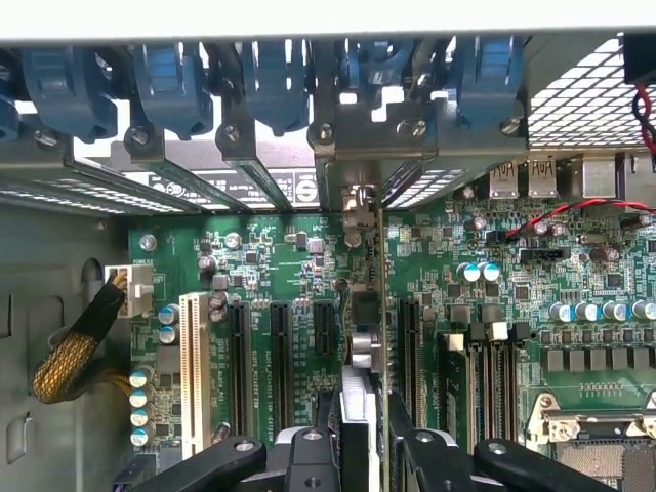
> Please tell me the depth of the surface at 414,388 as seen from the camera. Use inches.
7.6
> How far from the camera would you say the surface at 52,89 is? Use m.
0.074
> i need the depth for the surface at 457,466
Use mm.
83
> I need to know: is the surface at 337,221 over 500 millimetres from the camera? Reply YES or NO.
NO.
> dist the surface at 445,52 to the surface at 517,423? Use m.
0.182
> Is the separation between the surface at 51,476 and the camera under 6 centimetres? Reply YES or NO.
NO.
